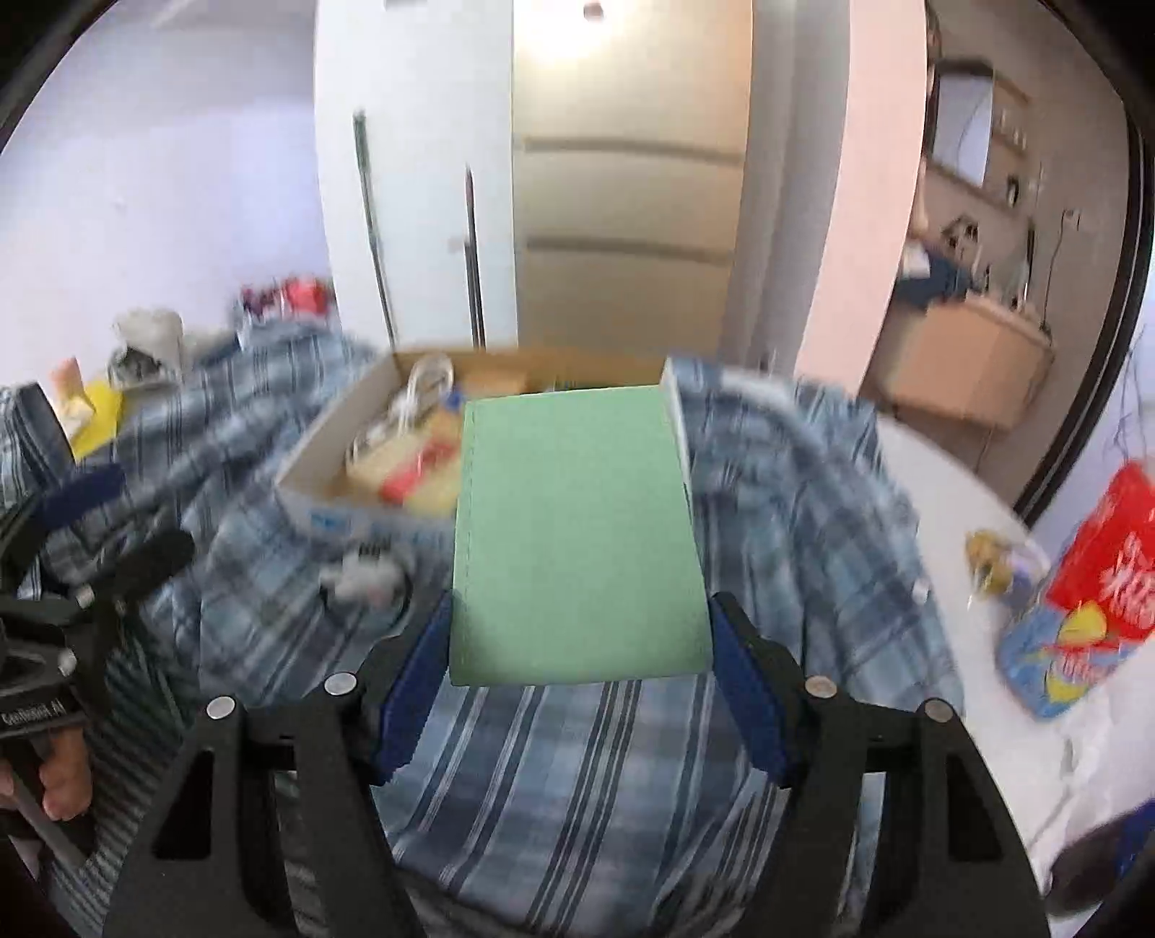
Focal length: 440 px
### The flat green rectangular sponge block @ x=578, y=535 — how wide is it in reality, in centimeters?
The flat green rectangular sponge block @ x=578, y=535 has a width of 6.8 centimeters.

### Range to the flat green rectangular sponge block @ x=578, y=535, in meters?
Looking through the camera, the flat green rectangular sponge block @ x=578, y=535 is about 0.125 meters away.

